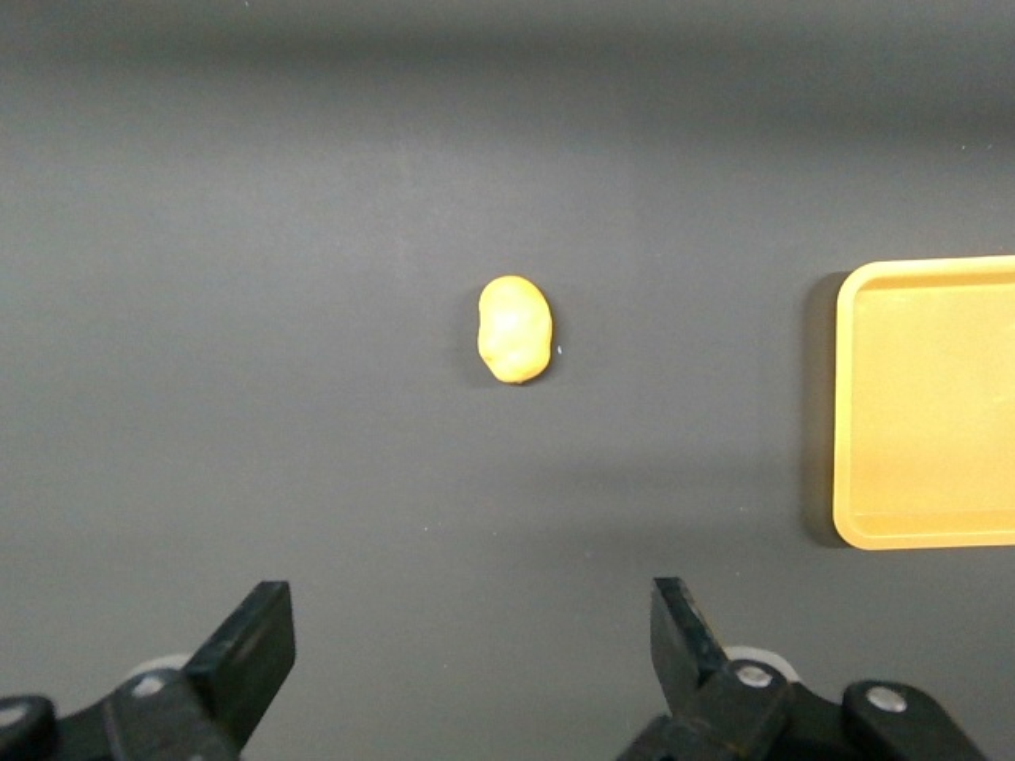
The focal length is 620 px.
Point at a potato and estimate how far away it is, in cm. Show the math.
Position in the image: (513, 332)
Edge pixels: (513, 384), (517, 276)
Span in the image = sqrt((517 - 513)^2 + (384 - 276)^2) = 108 px
Actual span: about 9.5 cm
Distance = focal length * actual span / span in the image = 620 * 9.5 / 108 = 54.5 cm
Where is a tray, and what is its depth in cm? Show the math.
Position in the image: (934, 405)
Edge pixels: (923, 260), (923, 547)
Span in the image = 547 - 260 = 287 px
Actual span: about 26.2 cm
Distance = focal length * actual span / span in the image = 620 * 26.2 / 287 = 56.6 cm
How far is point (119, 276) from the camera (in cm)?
57.5
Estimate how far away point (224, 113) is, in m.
0.557
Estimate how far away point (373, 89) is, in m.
0.552
